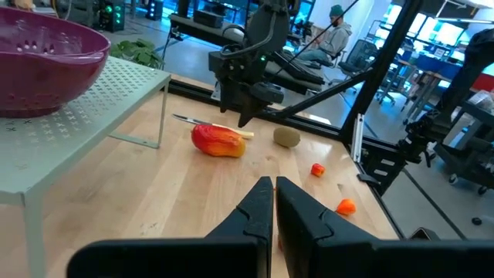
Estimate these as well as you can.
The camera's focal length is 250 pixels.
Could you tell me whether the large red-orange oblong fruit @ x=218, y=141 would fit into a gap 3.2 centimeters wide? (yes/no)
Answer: No.
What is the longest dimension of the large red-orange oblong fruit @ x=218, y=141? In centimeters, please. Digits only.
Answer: 11.3
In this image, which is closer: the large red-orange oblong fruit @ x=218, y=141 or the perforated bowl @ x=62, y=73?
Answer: perforated bowl
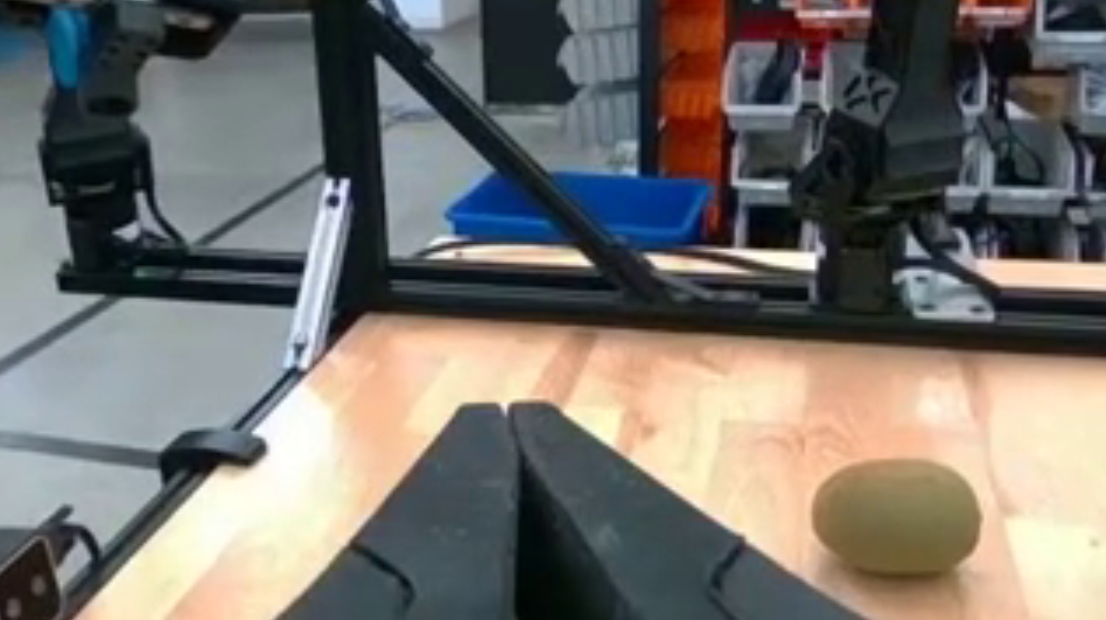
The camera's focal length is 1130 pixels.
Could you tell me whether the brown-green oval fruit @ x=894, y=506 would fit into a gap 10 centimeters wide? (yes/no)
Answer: Yes.
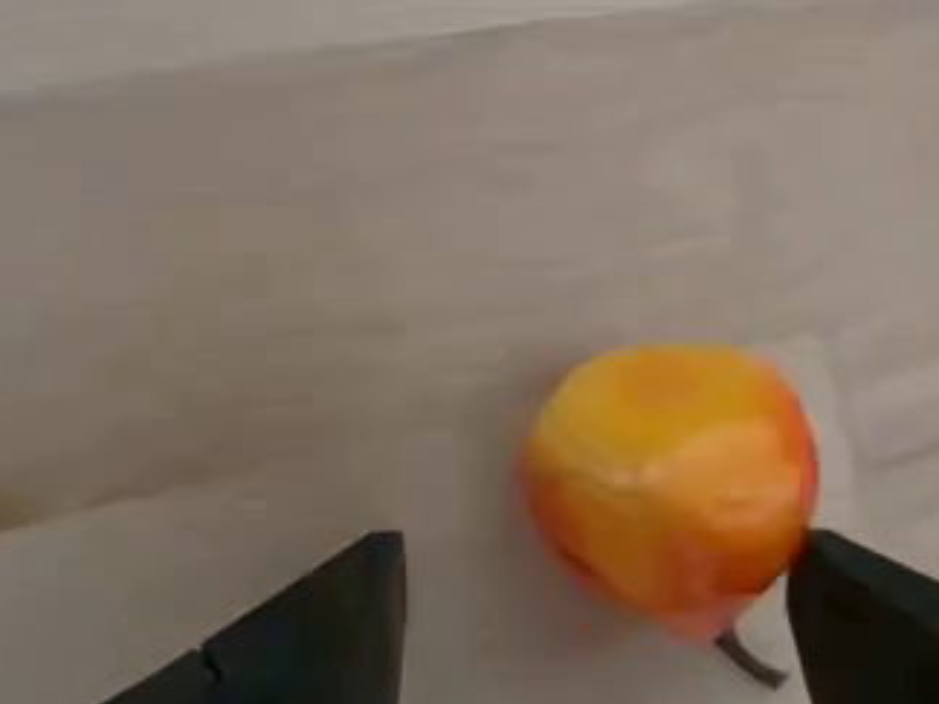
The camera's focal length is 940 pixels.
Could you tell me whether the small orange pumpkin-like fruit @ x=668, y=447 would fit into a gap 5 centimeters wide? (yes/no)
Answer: Yes.
